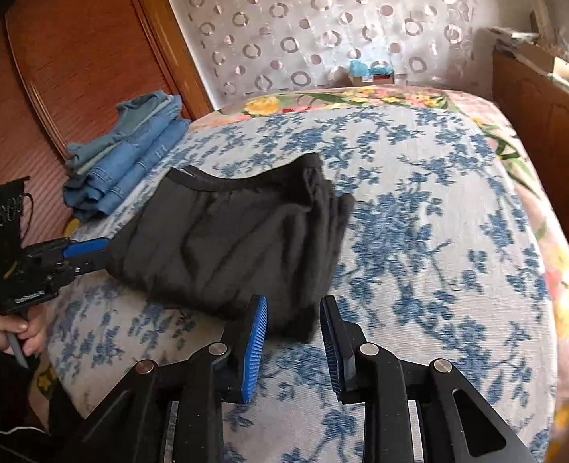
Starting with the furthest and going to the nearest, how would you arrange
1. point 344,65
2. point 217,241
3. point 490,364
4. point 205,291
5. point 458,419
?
point 344,65 > point 217,241 > point 205,291 > point 490,364 > point 458,419

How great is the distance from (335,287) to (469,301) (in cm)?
8.8

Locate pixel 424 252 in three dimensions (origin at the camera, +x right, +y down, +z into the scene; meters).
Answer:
(0.094, 0.013, 0.150)

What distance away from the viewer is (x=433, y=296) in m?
0.129

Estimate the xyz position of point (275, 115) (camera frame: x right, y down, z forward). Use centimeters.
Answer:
(-1.6, -19.1, 38.0)

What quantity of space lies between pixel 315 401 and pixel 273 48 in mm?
2140

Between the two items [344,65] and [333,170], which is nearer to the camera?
[333,170]

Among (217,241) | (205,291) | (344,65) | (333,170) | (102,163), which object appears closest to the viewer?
(205,291)

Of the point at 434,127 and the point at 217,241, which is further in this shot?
the point at 434,127

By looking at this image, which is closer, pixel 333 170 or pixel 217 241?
pixel 217 241

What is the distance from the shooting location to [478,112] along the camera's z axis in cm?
78.6

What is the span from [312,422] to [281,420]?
0.057 feet

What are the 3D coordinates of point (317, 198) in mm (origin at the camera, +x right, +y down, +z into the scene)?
(24, -24, 180)

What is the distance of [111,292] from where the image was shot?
218 millimetres

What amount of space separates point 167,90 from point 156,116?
92.1cm

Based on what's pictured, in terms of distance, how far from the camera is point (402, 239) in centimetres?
16.2

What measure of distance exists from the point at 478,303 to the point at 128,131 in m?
0.491

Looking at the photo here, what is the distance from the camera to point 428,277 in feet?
0.453

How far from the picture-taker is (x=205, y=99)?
2056 mm

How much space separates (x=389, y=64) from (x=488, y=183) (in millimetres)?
1847

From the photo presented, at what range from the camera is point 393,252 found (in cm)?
15.8

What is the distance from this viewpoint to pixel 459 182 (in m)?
0.181

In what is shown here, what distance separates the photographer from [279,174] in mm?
200
